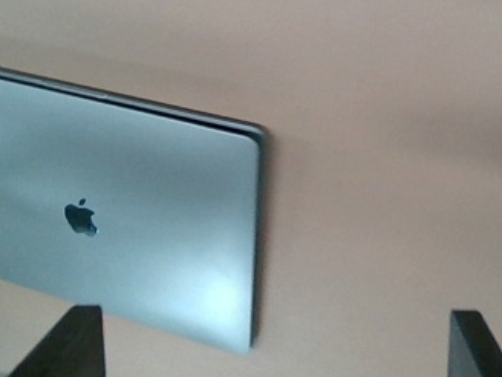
Would you say the laptop at column 83, row 195 is less than 250 millimetres from the gripper's fingertips?
no
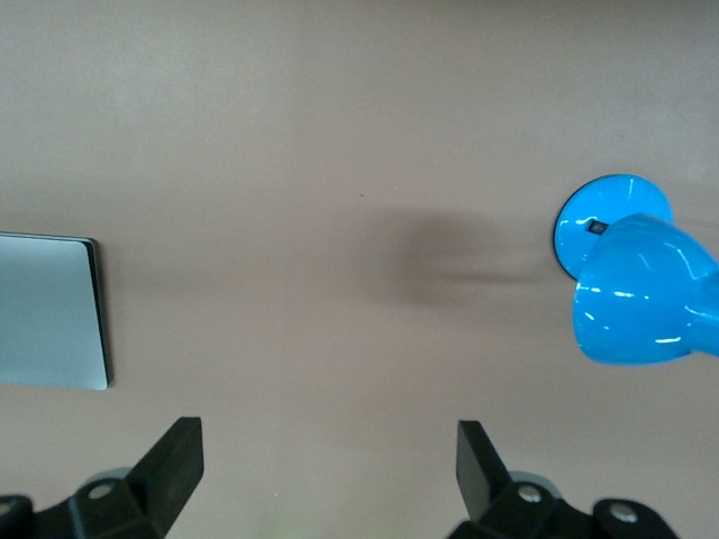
Would you say the blue lamp at column 647, row 281 is less than 200 millimetres from the gripper's fingertips?
no
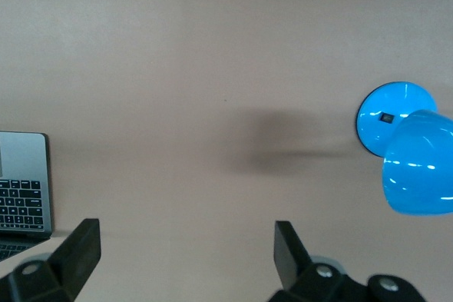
Would you say the blue lamp at column 401, row 128 is less than 100 millimetres from the gripper's fingertips?
no
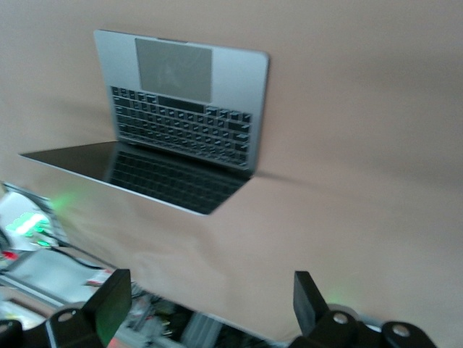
Would you say the laptop at column 185, row 101 is less than 600 millimetres from the gripper's fingertips?
yes
